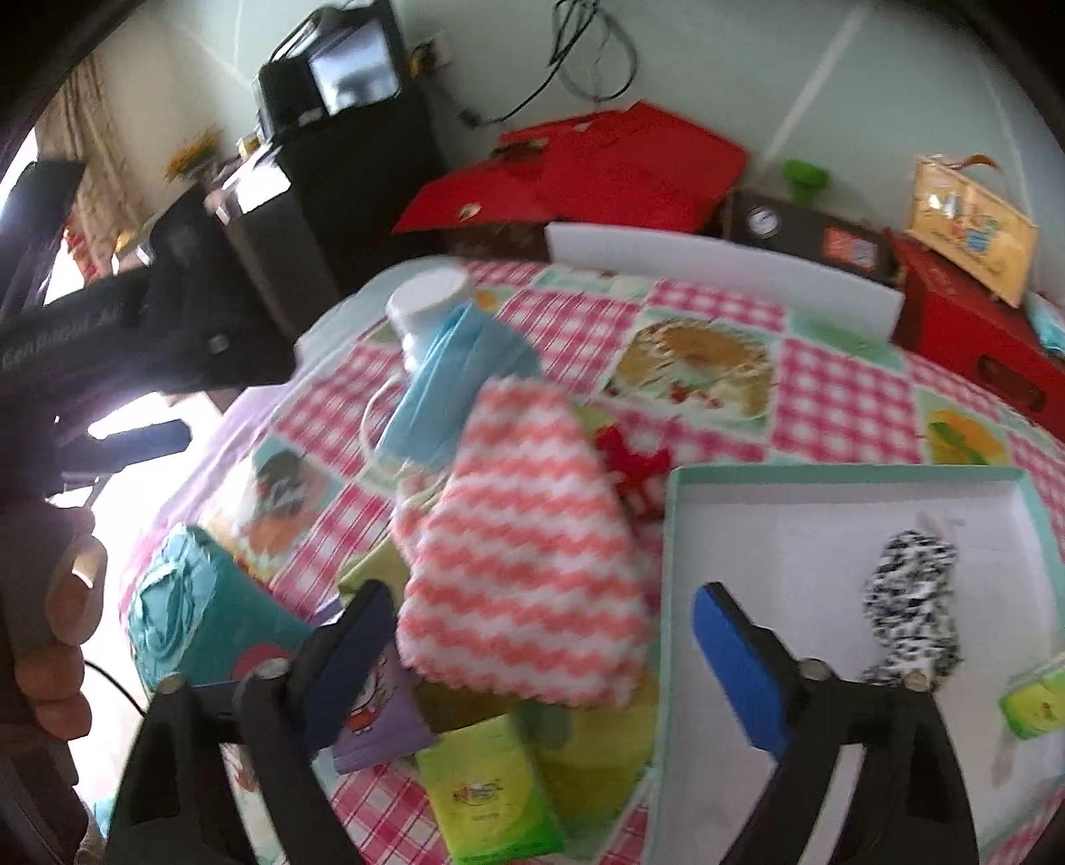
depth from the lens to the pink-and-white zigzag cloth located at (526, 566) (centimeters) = 17.1
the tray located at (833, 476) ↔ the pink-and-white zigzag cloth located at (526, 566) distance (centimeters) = 16.5
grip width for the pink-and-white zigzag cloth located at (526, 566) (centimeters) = 10.8
